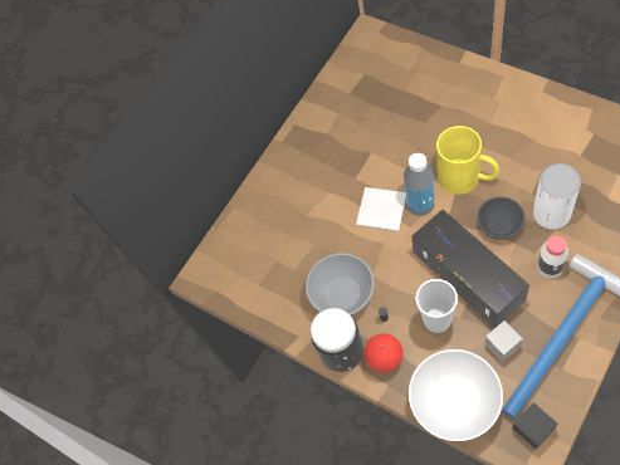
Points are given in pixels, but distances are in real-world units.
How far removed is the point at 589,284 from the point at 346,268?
16.26 inches

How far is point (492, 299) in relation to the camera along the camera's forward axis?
3.990 ft

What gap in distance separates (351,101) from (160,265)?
506mm

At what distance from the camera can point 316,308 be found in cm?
128.7

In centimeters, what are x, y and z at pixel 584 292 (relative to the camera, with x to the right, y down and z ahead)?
(45.7, 9.9, 124.7)

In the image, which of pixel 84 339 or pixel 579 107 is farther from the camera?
pixel 84 339

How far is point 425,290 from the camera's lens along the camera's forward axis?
1231 millimetres

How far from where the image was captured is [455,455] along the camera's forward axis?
1.78m

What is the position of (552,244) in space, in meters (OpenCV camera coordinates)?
(0.395, 0.019, 1.220)

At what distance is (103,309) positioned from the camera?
2116mm

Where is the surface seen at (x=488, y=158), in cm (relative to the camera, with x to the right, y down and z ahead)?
(31.0, -12.8, 130.8)

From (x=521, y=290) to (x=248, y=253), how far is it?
499mm

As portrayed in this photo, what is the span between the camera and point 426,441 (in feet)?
5.93

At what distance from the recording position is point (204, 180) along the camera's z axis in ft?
4.52

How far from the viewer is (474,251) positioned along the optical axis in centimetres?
125.9

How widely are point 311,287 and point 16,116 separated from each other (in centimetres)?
158.3

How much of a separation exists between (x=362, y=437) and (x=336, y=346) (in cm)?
74.2

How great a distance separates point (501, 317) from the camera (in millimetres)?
1235

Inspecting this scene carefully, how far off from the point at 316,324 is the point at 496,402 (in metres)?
0.31
